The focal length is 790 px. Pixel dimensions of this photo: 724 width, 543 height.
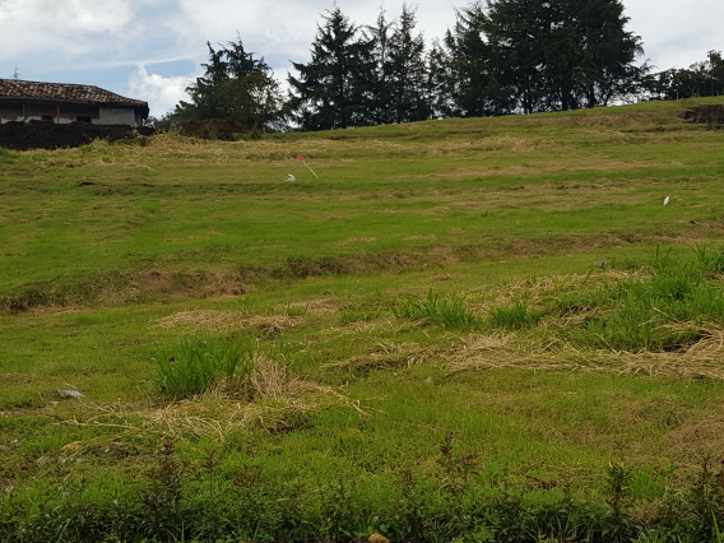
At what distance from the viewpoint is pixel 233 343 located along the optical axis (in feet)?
25.0

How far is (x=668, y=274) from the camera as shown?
389 inches

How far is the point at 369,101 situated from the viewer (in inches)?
2147

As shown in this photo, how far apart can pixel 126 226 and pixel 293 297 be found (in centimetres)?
663

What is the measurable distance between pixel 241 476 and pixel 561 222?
13.7m

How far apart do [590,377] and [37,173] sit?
20136mm

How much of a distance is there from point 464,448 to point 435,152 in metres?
27.1

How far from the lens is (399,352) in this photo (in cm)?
838

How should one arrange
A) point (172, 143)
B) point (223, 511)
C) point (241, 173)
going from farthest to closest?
point (172, 143) > point (241, 173) > point (223, 511)

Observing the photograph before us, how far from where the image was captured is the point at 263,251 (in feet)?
48.9

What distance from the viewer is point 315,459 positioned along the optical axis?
5.42 metres

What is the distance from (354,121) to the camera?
178ft

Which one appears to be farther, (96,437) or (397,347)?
(397,347)

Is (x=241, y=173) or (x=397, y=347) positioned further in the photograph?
(x=241, y=173)

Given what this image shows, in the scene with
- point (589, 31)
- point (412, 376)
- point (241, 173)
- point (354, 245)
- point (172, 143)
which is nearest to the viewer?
point (412, 376)

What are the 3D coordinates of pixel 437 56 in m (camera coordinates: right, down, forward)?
(5.58, -15.50, 58.76)

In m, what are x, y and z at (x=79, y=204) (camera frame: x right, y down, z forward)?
(-6.67, -1.55, 19.37)

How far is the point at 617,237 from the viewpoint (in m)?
15.8

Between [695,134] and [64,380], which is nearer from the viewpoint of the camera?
[64,380]

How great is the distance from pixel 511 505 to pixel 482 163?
24.8m

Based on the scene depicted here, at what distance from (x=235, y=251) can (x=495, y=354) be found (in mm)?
7849

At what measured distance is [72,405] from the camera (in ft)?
22.9

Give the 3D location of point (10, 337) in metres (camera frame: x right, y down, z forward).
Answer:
(-4.37, 0.83, 10.10)
